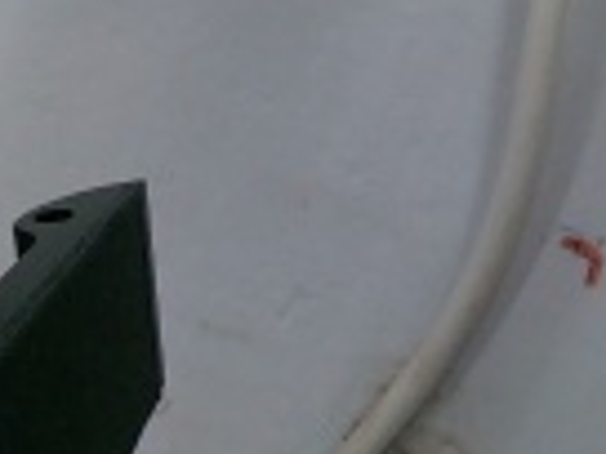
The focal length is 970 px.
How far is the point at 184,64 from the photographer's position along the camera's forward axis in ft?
0.658

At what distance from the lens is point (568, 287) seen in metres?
0.191

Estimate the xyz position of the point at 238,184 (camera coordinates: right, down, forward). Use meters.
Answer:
(-0.013, -0.009, 0.202)

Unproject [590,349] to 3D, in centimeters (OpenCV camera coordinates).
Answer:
(5.9, 2.5, 19.2)

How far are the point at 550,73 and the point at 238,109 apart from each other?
0.207 feet

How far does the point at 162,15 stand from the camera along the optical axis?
0.656 feet

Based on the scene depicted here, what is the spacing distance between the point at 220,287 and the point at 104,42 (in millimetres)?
56

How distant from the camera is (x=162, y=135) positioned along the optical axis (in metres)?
0.204

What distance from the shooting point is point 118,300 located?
10.5 centimetres

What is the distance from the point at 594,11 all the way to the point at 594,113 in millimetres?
20

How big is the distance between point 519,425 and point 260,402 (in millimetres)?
55

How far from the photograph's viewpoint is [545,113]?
18.1cm

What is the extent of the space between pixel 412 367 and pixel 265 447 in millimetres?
38

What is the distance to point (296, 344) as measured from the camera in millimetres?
205

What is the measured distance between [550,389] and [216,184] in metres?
0.081

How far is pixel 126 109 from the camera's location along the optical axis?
0.204 metres

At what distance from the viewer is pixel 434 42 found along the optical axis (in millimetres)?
190

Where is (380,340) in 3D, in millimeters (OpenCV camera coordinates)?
(17, 24, 201)
